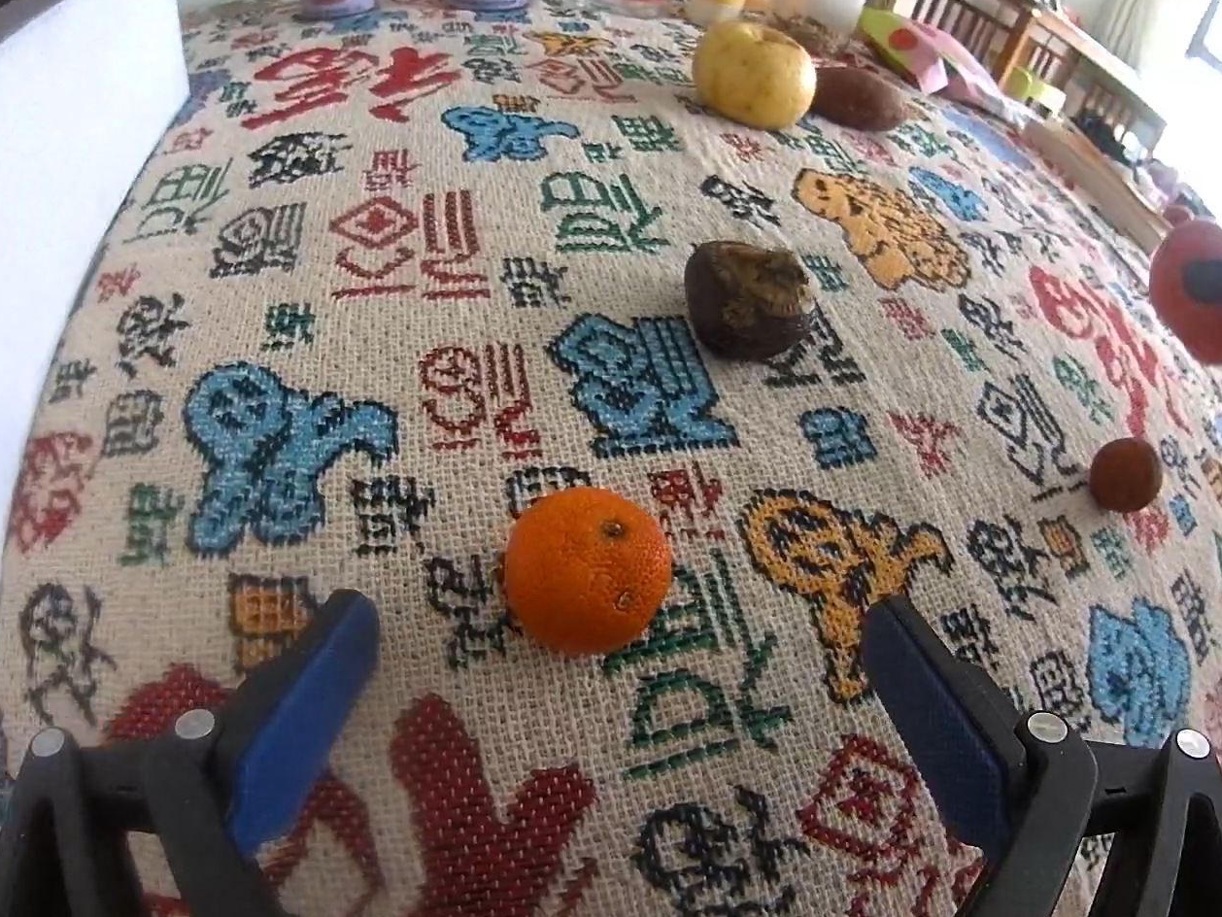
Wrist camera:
Question: How wide is the orange near (589,568), so I know how far to open the claw?
Answer: Somewhere near 0.031 m.

Question: How wide is the dark fruit near (749,296), for grasping purposes?
Answer: 0.037 m

Question: Can you tell how far the small brown fruit near (1126,474) is from the camera?
Answer: About 0.156 m.

Question: Depth reading at the dark fruit near (749,296)?
Answer: The depth is 0.163 m.

